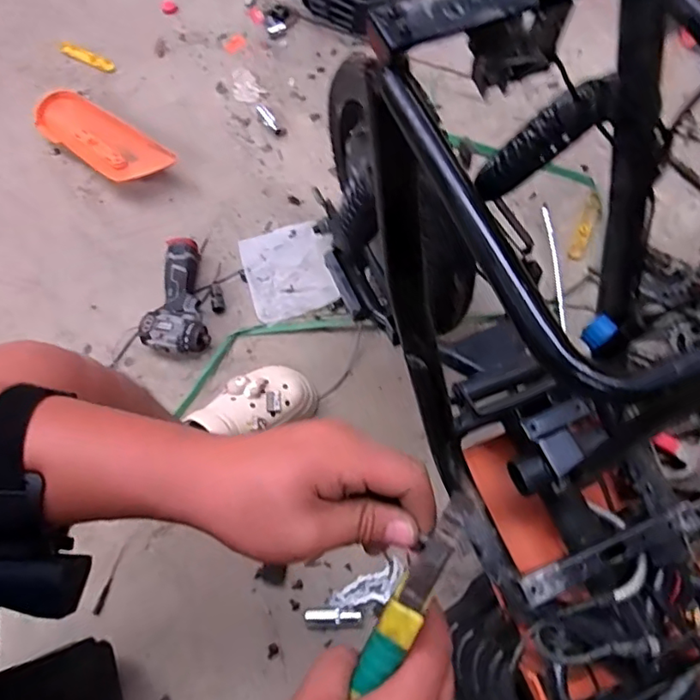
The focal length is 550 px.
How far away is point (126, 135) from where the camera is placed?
1.096m

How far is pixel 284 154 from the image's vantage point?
1118 millimetres

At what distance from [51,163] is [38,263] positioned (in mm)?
245

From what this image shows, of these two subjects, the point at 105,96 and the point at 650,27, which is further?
the point at 105,96

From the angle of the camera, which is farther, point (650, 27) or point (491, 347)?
point (491, 347)

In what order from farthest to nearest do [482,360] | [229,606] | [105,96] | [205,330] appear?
1. [105,96]
2. [205,330]
3. [229,606]
4. [482,360]

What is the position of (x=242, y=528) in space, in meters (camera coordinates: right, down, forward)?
(-0.052, 0.087, 0.270)

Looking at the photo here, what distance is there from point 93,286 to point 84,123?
370mm

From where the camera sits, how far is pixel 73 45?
1222 mm

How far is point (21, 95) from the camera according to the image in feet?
3.861

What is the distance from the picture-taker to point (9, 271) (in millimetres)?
1026

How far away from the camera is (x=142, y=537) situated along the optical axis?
0.868 m

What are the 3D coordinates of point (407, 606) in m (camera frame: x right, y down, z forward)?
(0.029, 0.129, 0.280)

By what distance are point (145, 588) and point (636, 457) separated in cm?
70.9

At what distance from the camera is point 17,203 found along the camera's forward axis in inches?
43.19

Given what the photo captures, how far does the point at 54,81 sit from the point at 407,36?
121.1cm

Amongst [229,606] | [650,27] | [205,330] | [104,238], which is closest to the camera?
[650,27]

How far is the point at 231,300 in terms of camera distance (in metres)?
1.007

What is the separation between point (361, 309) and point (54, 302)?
65.1cm

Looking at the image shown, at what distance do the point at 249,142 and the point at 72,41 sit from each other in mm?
510

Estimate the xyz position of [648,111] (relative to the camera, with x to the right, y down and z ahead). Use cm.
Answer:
(23.1, -18.4, 41.5)

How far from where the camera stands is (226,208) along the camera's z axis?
1.074 metres

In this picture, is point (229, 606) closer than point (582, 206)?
Yes
